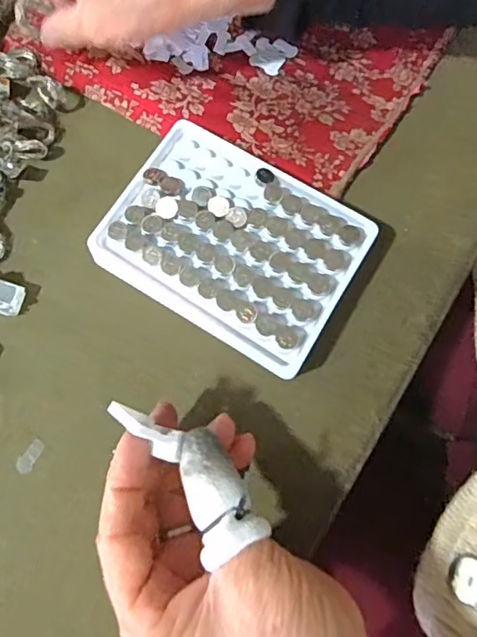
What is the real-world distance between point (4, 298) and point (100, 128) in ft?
0.404

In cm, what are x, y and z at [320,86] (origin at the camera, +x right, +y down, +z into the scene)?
(5.3, -15.3, 32.6)

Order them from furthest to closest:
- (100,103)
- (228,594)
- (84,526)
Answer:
(100,103) → (84,526) → (228,594)

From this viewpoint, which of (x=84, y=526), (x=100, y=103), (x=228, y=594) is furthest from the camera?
(x=100, y=103)

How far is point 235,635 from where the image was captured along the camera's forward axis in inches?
8.46

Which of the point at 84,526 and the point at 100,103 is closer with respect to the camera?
the point at 84,526

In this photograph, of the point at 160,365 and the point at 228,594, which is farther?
the point at 160,365

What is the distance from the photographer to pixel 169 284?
28.6 centimetres

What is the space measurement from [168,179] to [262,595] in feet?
0.647

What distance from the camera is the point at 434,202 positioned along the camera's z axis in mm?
324

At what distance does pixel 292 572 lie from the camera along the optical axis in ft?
0.737

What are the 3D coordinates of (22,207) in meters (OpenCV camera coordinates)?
(-0.137, -0.073, 0.321)

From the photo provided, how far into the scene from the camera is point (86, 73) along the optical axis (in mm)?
329

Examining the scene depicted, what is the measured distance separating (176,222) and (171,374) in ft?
0.276

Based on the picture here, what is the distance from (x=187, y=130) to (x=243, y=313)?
0.114m

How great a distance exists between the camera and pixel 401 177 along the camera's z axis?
1.072 feet

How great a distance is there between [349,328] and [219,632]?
0.157 meters

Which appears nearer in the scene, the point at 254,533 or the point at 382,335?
the point at 254,533

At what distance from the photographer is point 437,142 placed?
332 mm

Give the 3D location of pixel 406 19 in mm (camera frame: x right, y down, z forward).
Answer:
(96, -172, 282)

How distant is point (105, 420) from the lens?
0.987 ft

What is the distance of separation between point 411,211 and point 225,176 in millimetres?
115

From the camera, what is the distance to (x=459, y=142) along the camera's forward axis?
332 mm
